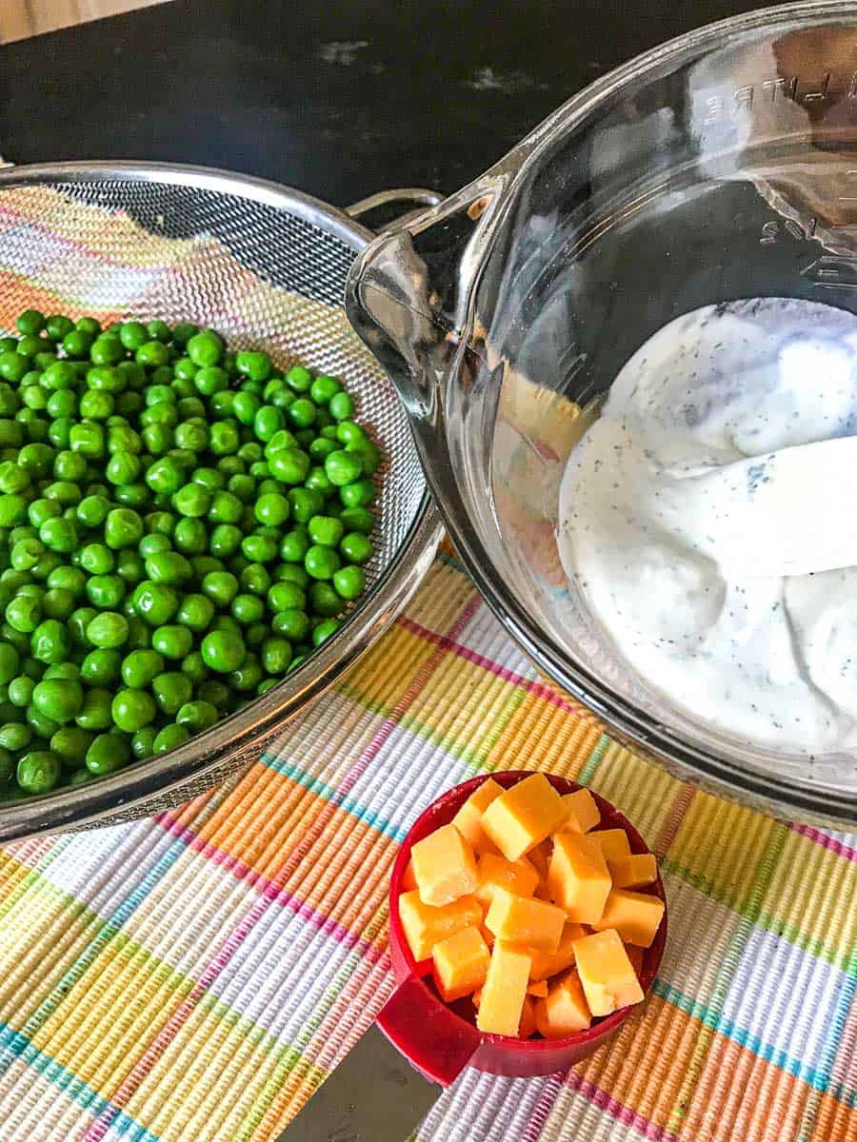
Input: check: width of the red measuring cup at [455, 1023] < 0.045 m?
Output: no
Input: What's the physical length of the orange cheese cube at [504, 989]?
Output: 0.020 m
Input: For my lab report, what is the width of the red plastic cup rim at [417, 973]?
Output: 0.070 m
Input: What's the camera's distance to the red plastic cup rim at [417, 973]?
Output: 0.353 m
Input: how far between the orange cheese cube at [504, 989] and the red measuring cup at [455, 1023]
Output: 0.016 m
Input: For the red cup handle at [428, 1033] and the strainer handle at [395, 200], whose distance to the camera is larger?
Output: the strainer handle
